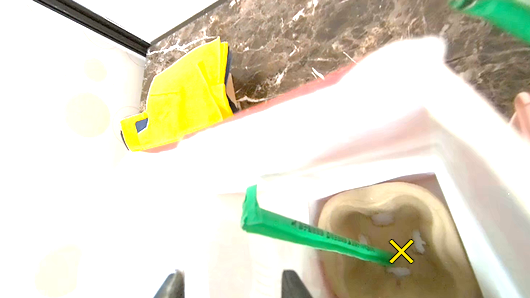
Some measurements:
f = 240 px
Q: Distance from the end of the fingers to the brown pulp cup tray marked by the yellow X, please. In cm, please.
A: Roughly 22 centimeters.
